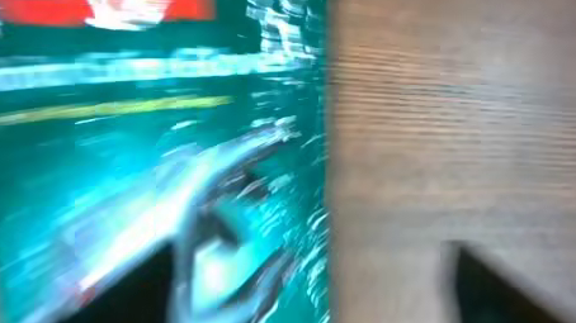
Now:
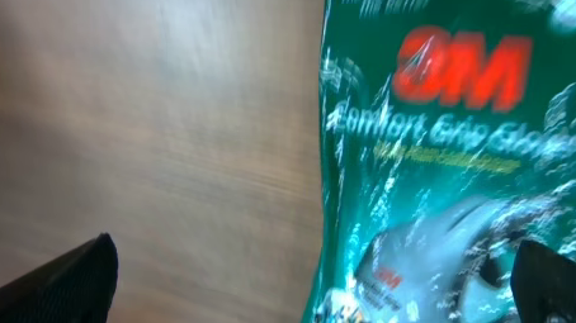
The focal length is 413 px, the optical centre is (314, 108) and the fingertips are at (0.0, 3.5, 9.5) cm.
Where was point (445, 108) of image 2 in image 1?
[92, 30]
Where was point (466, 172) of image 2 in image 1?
[154, 120]
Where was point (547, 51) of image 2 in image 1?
out of view
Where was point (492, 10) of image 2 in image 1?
out of view
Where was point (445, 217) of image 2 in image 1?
[147, 182]
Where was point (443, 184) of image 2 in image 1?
[128, 142]
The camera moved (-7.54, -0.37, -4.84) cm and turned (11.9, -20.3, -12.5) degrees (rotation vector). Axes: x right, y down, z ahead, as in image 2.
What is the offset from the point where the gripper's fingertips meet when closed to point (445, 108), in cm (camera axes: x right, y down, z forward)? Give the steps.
Match in image 1: (92, 30)
Lens distortion: small
With the camera's turn undone = (92, 30) rotated by (-11.9, 20.3, 12.5) degrees = (269, 95)
Parallax in x = 269 - 445 = -176 px
Pixels from centre = 269 - 314 = -45 px
Depth = (focal length * move right - pixels from centre * move ahead) / parallax = (413 * (-7.54) - (-45) * (-4.84)) / (-176) = (-3114.02 - 217.8) / (-176) = -3331.82 / (-176) = 18.9 cm
Right of the camera = (x - centre x) * depth / focal length = (445 - 314) * 18.9 / 413 = 6.0 cm
Down from the camera = (y - centre y) * depth / focal length = (108 - 108) * 18.9 / 413 = 0.0 cm
From the fingertips = (right, down, depth) - fingertips = (6.0, 0.0, 18.9) - (0.0, 3.5, 9.5) = (6.0, -3.5, 9.4) cm
Would closing now pinch that exact spot? no
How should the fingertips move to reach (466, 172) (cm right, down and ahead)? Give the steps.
Match in image 1: (154, 120)
Lens distortion: small
With the camera's turn undone = (154, 120) rotated by (-11.9, 20.3, 12.5) degrees = (297, 186)
Parallax in x = 297 - 466 = -169 px
Pixels from centre = 297 - 314 = -17 px
Depth = (focal length * move right - pixels from centre * move ahead) / parallax = (413 * (-7.54) - (-17) * (-4.84)) / (-169) = (-3114.02 - 82.28) / (-169) = -3196.3 / (-169) = 18.9 cm
Right of the camera = (x - centre x) * depth / focal length = (466 - 314) * 18.9 / 413 = 7.0 cm
Down from the camera = (y - centre y) * depth / focal length = (172 - 108) * 18.9 / 413 = 2.9 cm
From the fingertips = (right, down, depth) - fingertips = (7.0, 2.9, 18.9) - (0.0, 3.5, 9.5) = (7.0, -0.6, 9.4) cm
Would closing now pinch that exact spot? no
